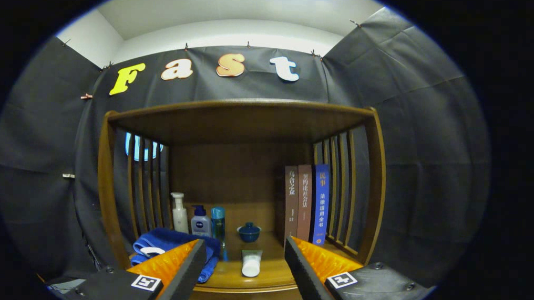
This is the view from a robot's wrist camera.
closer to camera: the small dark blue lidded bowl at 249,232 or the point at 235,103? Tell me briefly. Closer: the point at 235,103
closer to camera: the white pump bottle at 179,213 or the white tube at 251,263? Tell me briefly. Closer: the white tube
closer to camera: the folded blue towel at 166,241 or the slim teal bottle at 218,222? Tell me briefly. Closer: the folded blue towel
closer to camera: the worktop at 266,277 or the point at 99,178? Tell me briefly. Closer: the point at 99,178
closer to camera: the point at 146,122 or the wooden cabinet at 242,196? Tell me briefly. Closer: the point at 146,122
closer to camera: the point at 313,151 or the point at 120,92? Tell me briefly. Closer: the point at 313,151
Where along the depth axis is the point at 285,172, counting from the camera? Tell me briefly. Depth: 0.443 m.
